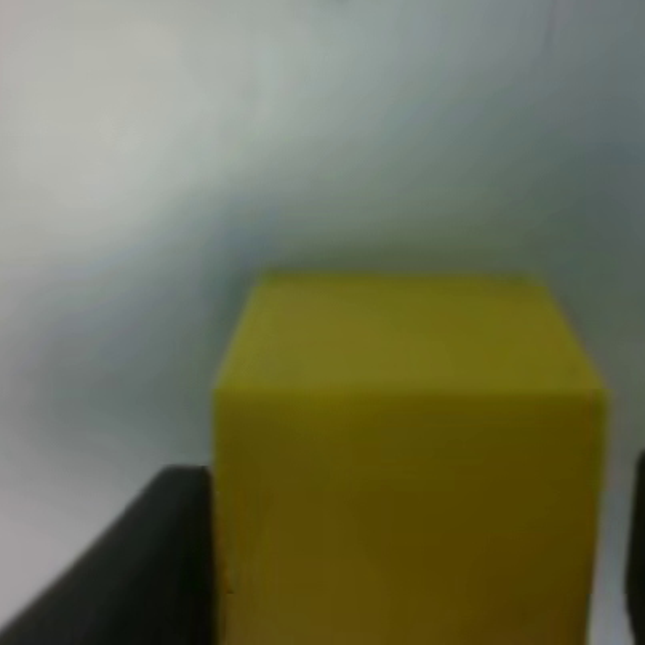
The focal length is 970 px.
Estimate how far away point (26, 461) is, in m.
0.14
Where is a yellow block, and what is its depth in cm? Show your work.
Position in the image: (407, 421)
Opposite edges: (215, 460), (600, 460)
Apparent size = 600 − 215 = 385 px
True size ≈ 4.0 cm
Distance = focal length × true size ÷ apparent size = 970 × 4.0 ÷ 385 = 10.1 cm
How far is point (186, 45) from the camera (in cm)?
12.1
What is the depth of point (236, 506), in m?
0.10
